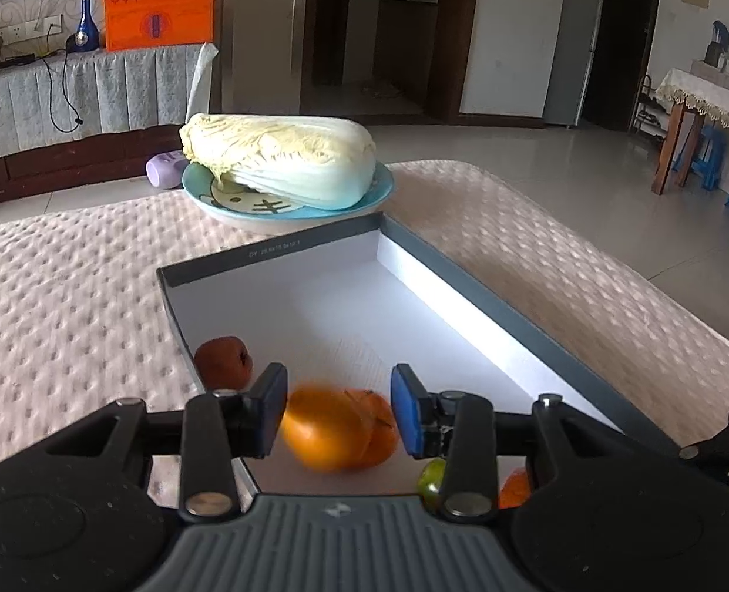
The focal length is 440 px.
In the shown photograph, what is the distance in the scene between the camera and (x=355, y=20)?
297.6 cm

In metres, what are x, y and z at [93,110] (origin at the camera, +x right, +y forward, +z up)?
(-0.975, 1.257, 0.660)

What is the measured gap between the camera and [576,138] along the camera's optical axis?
9.525 feet

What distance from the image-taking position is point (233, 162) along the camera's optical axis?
38.1 centimetres

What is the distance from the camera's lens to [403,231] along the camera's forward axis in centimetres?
31.6

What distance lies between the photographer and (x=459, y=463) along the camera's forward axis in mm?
75

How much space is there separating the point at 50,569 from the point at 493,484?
0.228 feet

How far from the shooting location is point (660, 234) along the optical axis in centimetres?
177.8

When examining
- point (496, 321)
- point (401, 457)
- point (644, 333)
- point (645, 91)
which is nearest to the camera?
point (401, 457)

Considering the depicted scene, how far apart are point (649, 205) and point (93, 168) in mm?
2726

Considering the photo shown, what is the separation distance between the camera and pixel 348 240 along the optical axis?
326 millimetres

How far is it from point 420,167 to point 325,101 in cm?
238.8

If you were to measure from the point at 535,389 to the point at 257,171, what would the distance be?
29.2 cm

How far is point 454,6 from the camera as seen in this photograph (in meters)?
2.15

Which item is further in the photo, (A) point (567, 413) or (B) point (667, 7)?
(B) point (667, 7)

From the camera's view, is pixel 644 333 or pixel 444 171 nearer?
pixel 644 333

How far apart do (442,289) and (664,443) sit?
0.580ft

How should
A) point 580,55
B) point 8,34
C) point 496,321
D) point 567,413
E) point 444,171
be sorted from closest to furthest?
point 567,413
point 496,321
point 444,171
point 8,34
point 580,55

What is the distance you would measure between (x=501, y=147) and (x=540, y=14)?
1045 millimetres

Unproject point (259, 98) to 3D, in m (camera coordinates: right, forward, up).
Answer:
(-0.496, 1.914, 0.947)

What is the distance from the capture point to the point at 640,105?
3.27m

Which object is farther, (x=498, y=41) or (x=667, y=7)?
(x=667, y=7)

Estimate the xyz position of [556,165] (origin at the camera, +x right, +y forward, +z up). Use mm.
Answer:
(1110, 2275, 731)
